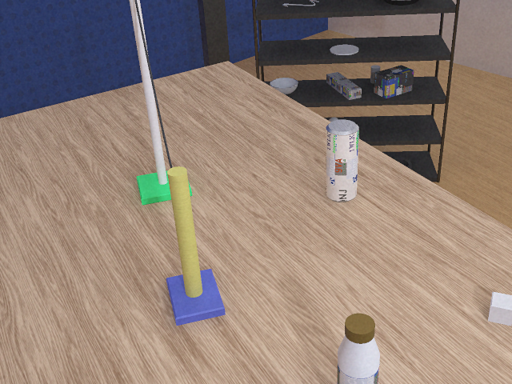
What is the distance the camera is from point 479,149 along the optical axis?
254.6cm

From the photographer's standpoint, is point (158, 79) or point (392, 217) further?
point (158, 79)

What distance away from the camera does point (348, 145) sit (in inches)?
39.69

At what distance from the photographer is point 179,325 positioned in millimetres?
837

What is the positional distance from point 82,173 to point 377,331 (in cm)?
66.8

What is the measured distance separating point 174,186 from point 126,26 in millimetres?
2437

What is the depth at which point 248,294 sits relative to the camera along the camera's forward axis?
883 mm

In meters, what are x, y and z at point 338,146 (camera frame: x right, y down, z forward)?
(0.132, -0.073, 1.010)

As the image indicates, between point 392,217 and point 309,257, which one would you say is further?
point 392,217

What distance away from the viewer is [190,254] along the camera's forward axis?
32.42 inches

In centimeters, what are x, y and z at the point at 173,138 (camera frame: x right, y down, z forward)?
(-17.3, -11.1, 131.2)

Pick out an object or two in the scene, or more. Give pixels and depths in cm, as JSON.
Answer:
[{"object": "can", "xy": [342, 160], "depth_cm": 102.2}]

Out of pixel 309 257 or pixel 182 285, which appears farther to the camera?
pixel 309 257

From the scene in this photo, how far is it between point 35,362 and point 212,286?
0.25 metres

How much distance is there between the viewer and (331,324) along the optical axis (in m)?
0.82

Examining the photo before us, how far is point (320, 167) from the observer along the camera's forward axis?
117.5 centimetres

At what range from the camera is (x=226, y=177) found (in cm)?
116.4

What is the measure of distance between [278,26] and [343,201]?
9.154 ft
